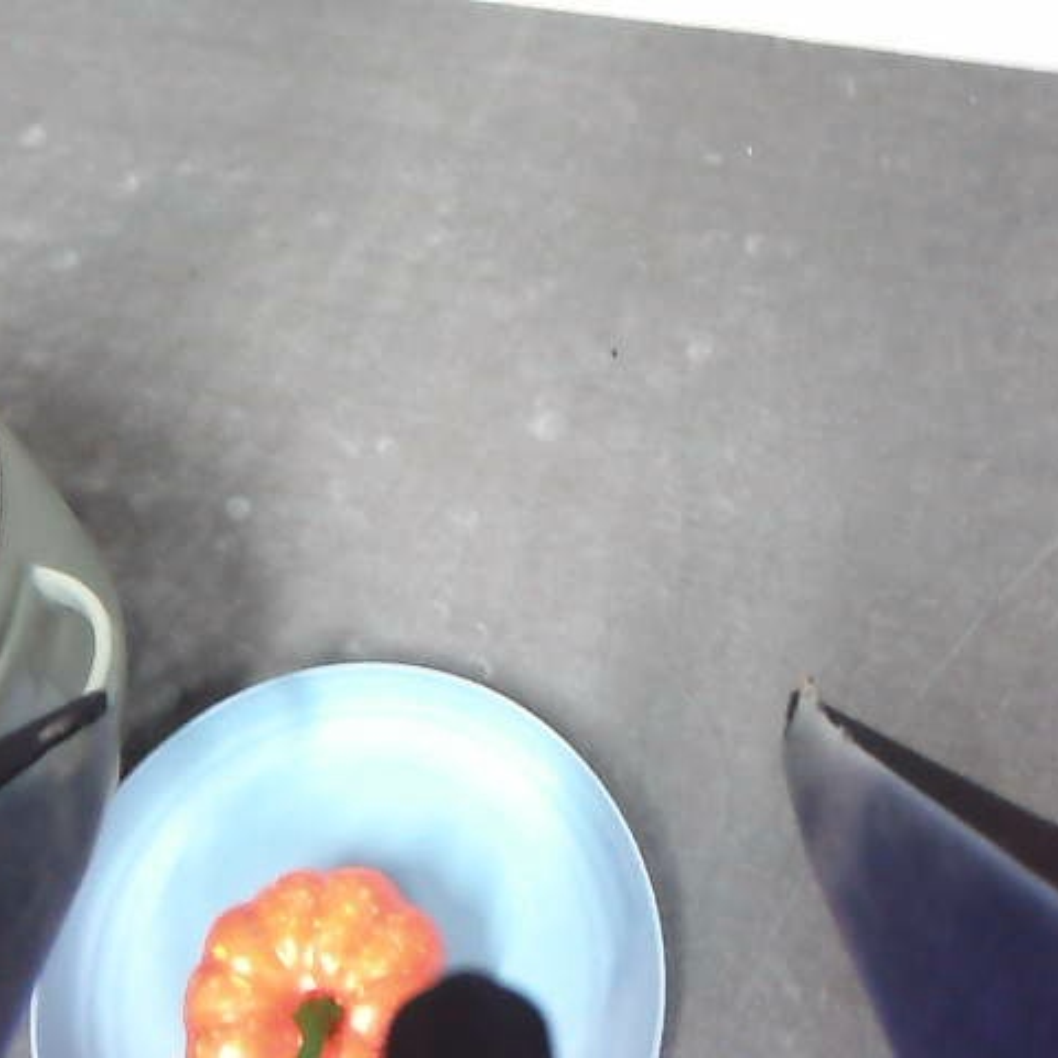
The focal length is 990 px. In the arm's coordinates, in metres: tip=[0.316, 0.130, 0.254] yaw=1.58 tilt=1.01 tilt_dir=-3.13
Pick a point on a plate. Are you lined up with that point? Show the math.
Plate: at (393, 774)
Going straight down, the gripper lands at: (448, 1041)
Error right in the image ≈ -0.021 m
Error up in the image ≈ 0.086 m
Image right, in the arm's axes = (cos(yaw), sin(yaw)) = (cos(1.58), sin(1.58)) = (-0.009, 1.000)
Image up, in the arm's axes = (-sin(yaw), cos(yaw)) = (-1.000, -0.009)
Move = error right × image right + error up × image up = -0.021 × (-0.009, 1.000) + 0.086 × (-1.000, -0.009) = (-0.086, -0.022) m
New position = tip + move = (0.316, 0.130) + (-0.086, -0.022) = (0.230, 0.108) m
Length of the move = √((-0.086)² + (-0.022)²) = 0.089 m
Lined up (within 0.02 m)? 0.089 ≥ 0.02, so no
